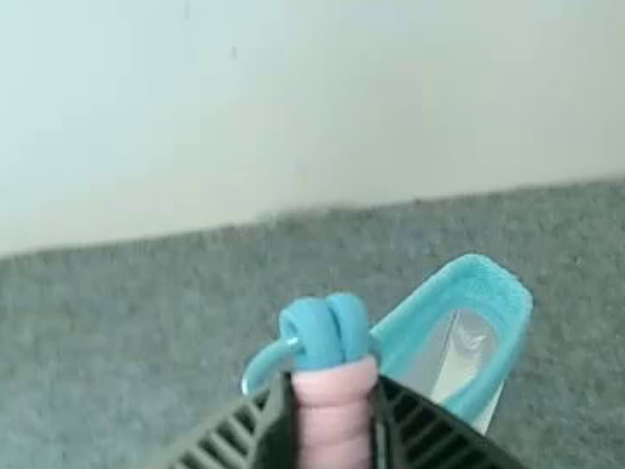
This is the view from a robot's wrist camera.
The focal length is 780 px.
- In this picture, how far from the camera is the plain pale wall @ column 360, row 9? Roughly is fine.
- The camera is 42 centimeters from the plain pale wall @ column 360, row 9.
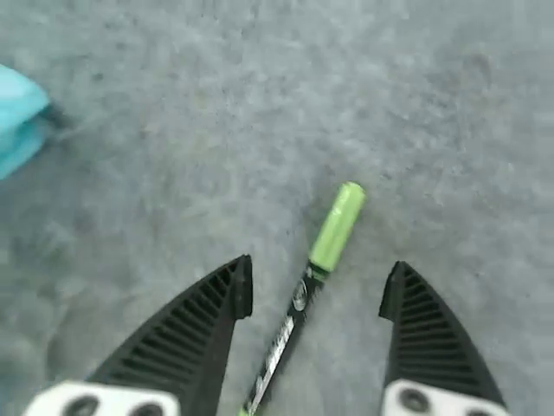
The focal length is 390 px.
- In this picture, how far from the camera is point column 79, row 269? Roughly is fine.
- The camera is 17 centimeters from point column 79, row 269.
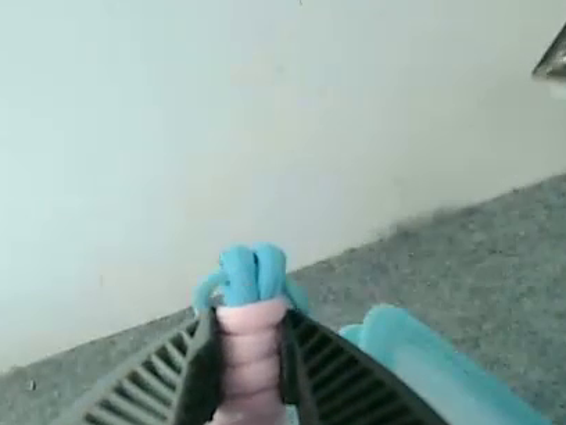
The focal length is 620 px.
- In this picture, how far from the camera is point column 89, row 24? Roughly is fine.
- The camera is 36 centimeters from point column 89, row 24.
